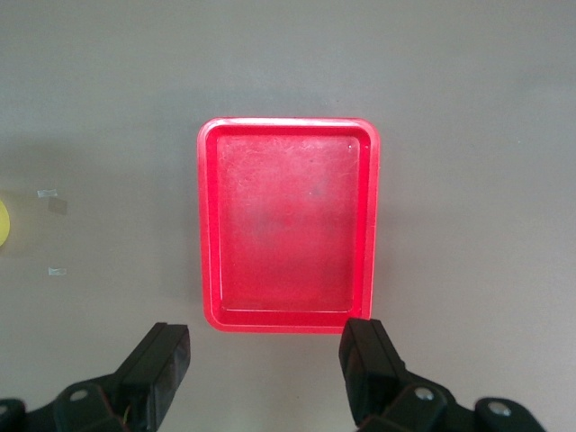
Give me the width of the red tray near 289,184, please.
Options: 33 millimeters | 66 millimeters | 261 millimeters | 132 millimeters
261 millimeters
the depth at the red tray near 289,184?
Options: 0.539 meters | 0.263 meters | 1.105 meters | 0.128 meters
0.539 meters
